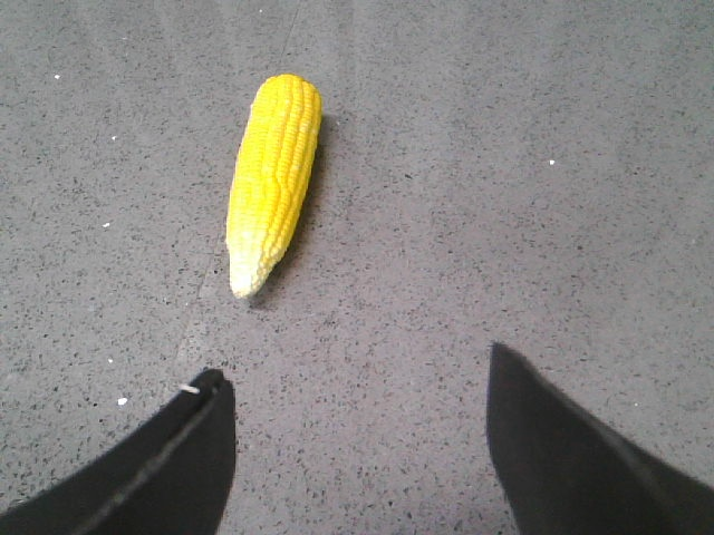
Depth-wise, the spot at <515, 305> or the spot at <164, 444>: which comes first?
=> the spot at <164, 444>
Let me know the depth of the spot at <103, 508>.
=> 0.067 meters
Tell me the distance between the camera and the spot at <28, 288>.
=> 0.343 meters
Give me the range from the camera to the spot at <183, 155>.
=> 0.417 meters
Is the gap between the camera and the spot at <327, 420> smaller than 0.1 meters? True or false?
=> false
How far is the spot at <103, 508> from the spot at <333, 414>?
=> 0.230 meters
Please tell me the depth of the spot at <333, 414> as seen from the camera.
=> 0.290 meters
